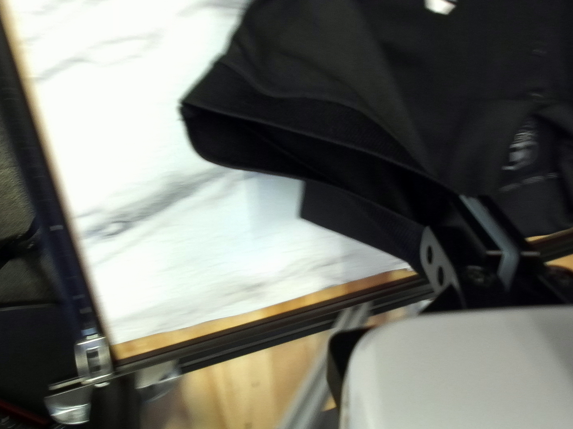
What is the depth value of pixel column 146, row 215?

The camera is 31.4 cm from pixel column 146, row 215.

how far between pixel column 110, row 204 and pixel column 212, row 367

Looks like 19.0 cm.

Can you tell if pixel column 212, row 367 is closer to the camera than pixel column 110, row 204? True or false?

false

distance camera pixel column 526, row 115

I'd say 37.1 cm.

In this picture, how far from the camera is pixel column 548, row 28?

Pixel column 548, row 28 sits about 35.4 cm away.

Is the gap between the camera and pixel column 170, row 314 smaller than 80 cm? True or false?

true

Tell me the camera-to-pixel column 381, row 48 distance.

About 31.3 cm.

